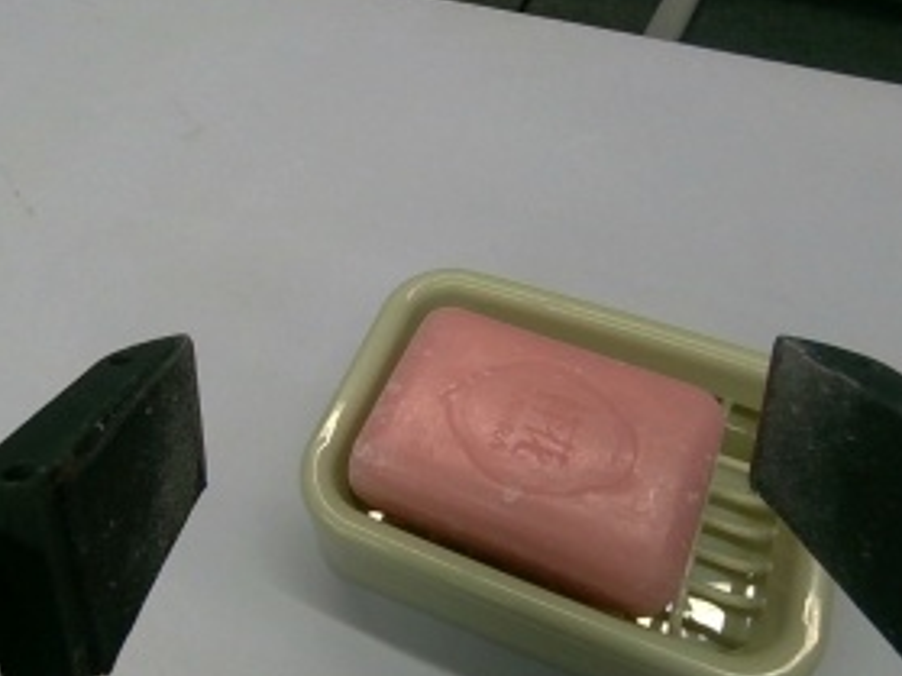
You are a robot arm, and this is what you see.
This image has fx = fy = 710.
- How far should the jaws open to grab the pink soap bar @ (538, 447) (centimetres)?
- 5.3 cm
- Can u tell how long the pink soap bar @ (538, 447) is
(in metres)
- 0.075 m
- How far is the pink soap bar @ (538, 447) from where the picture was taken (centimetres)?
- 15.7 cm
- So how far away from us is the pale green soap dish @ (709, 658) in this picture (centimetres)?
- 14.3 cm
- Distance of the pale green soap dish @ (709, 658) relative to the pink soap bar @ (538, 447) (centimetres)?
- 5.4 cm
